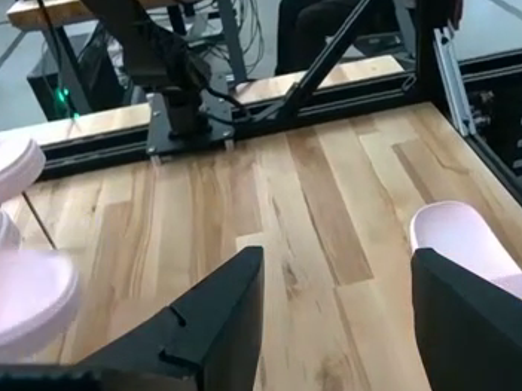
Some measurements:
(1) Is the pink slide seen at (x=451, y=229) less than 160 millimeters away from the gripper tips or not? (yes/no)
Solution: no
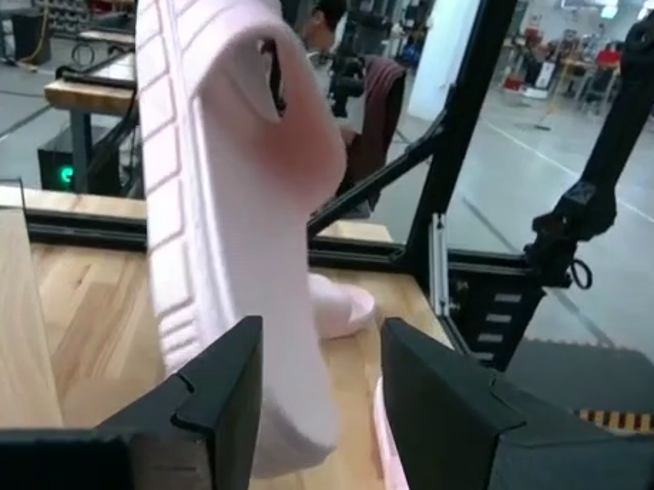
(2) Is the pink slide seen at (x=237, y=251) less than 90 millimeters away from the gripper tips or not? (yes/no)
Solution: yes
